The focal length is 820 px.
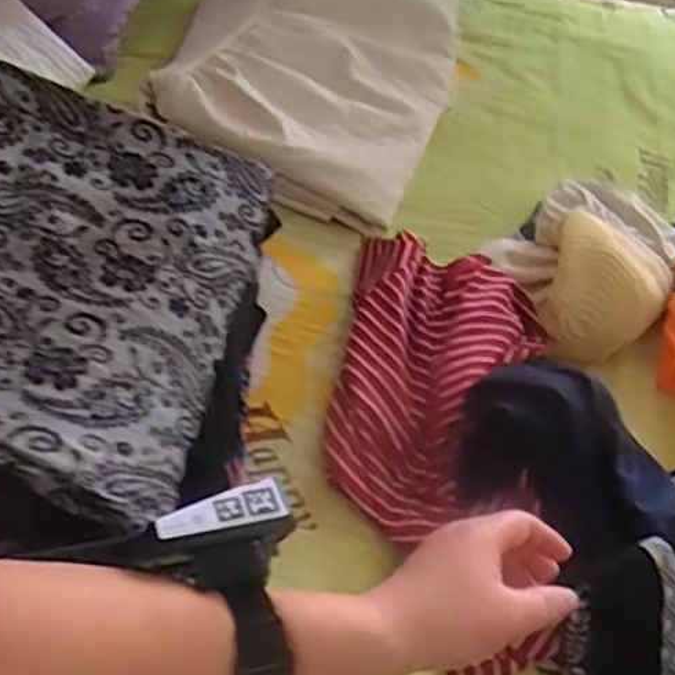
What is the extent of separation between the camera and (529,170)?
3.018 ft

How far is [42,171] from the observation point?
602 mm

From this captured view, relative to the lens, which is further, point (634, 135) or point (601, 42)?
point (601, 42)

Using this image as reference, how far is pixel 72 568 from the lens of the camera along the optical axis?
0.361 meters

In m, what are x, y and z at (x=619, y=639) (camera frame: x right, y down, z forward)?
(0.195, 0.209, 0.569)

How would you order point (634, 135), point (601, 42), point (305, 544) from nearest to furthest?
point (305, 544)
point (634, 135)
point (601, 42)

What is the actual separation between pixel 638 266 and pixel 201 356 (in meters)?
0.382

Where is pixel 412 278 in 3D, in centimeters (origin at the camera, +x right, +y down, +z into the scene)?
(6.8, -5.3, 74.3)

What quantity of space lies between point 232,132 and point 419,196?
0.671 feet

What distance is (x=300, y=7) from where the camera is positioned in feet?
2.978

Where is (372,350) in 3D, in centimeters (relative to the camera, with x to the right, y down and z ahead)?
(3.0, 1.1, 70.4)

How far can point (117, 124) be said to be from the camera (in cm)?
63.3

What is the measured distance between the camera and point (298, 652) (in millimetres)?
378

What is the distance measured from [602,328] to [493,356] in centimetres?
11.0

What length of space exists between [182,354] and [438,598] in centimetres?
26.2

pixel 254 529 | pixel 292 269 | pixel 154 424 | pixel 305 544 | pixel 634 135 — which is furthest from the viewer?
pixel 634 135

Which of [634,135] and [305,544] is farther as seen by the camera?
[634,135]

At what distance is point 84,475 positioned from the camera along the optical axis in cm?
49.5

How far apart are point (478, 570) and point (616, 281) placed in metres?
0.351

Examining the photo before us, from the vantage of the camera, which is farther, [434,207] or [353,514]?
[434,207]

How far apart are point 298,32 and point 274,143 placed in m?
0.180

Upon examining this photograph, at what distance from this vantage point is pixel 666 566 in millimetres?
521

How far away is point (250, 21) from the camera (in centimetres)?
89.8
